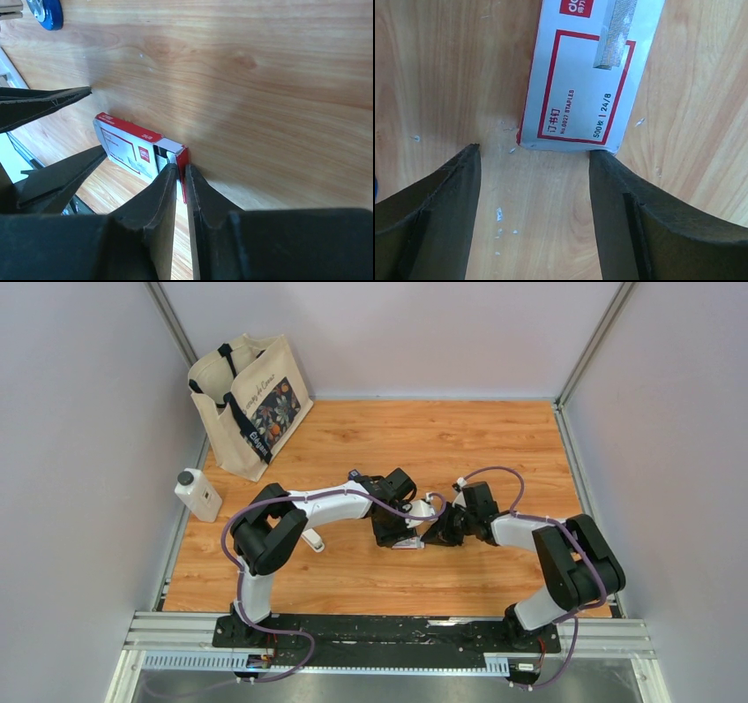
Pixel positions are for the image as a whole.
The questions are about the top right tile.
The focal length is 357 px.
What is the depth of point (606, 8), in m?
0.112
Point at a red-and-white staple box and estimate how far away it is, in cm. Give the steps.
Position in the image: (590, 62)
Edge pixels: (540, 15), (653, 39)
Span in the image = sqrt((653 - 540)^2 + (39 - 15)^2) = 116 px
Actual span: about 3.8 cm
Depth = focal length * actual span / span in the image = 357 * 3.8 / 116 = 11.7 cm
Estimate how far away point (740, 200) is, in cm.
16.6
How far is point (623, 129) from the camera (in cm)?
13.4
